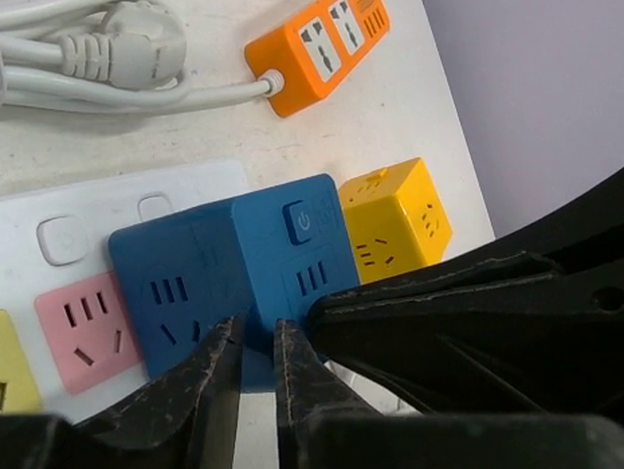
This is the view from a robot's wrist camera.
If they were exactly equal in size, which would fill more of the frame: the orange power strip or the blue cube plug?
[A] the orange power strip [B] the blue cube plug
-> B
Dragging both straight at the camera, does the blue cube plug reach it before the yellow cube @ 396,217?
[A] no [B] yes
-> B
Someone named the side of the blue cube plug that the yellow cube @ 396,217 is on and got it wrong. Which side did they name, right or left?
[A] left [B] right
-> A
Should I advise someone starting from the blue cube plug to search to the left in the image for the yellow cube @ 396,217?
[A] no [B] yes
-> A
